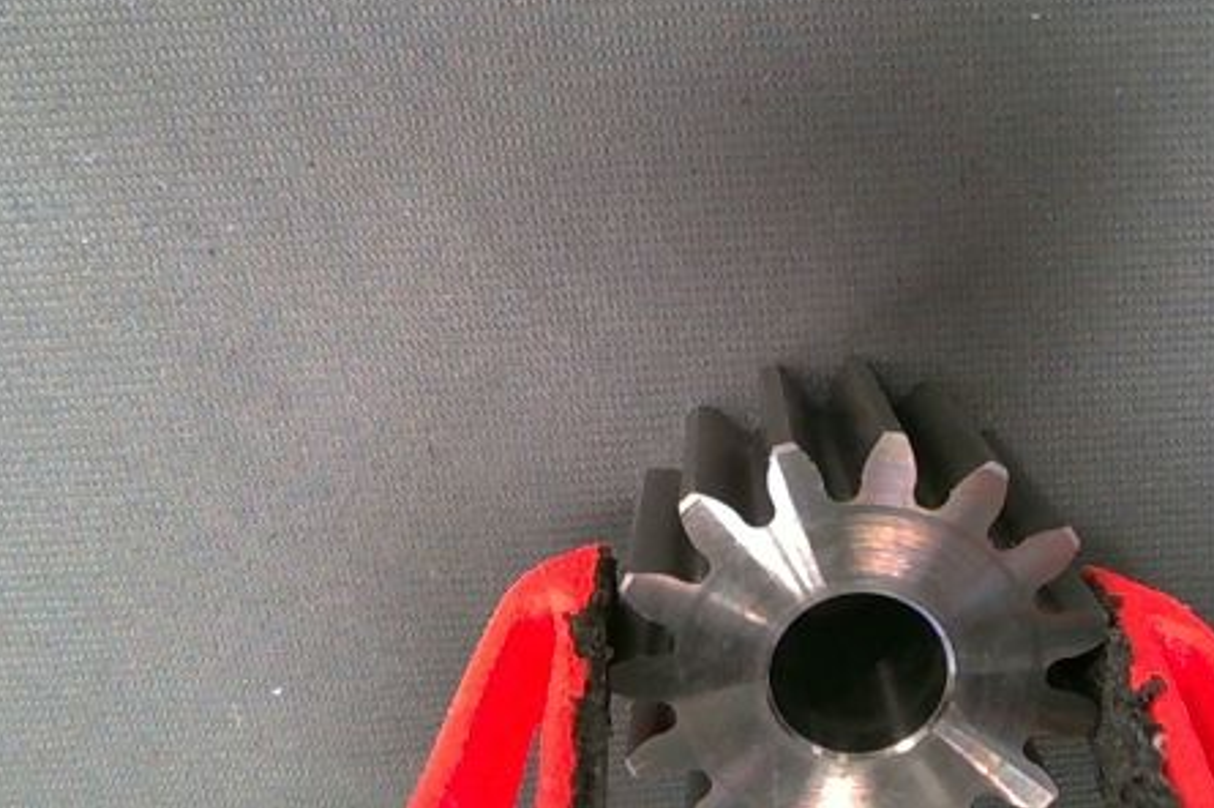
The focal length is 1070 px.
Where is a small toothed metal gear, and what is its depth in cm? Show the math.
Position in the image: (847, 672)
Edge pixels: (629, 605), (1088, 649)
Size in pixels = √((1088 − 629)² + (649 − 605)²) = 461 px
Actual size ≈ 3.7 cm
Distance = focal length × actual size ÷ size in pixels = 1070 × 3.7 ÷ 461 = 8.6 cm
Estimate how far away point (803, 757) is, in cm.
8.3
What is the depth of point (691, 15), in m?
0.097
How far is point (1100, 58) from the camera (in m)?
0.099
